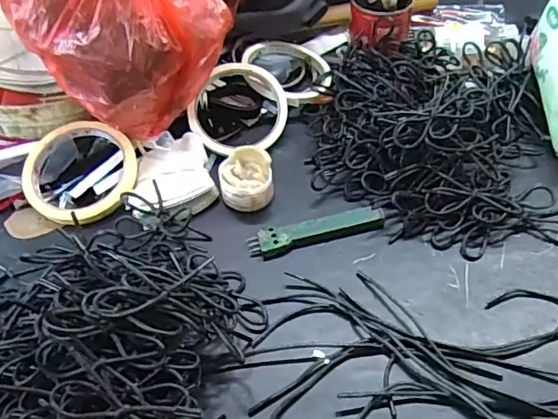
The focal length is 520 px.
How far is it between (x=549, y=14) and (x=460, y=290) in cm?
29.8

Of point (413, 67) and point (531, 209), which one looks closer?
point (531, 209)

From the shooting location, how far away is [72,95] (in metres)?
0.453

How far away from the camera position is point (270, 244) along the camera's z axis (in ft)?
1.326

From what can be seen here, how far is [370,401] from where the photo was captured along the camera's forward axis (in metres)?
0.320

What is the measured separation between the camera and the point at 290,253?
0.412m

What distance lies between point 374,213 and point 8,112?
32.7 cm

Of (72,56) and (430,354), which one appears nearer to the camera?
(430,354)

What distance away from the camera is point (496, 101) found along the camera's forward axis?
48.4 centimetres

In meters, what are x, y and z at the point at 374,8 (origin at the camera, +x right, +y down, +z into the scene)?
(0.097, -0.203, 0.526)

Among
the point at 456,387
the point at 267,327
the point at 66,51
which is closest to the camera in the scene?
the point at 456,387

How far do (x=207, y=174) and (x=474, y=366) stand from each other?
0.261 m

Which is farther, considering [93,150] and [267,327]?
[93,150]

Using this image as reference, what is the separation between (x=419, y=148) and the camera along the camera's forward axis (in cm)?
43.2

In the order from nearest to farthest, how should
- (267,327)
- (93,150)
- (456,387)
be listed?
(456,387) < (267,327) < (93,150)

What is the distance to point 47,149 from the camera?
460 mm

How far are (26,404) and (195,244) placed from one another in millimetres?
154

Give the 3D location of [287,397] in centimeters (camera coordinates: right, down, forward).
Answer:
(0.5, 11.7, 32.7)

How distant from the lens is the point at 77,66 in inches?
16.48

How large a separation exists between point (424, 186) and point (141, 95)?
0.795 feet

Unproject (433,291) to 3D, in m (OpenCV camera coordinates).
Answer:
(0.112, 0.059, 0.375)

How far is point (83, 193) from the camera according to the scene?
1.455 feet

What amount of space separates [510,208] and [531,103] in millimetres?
146
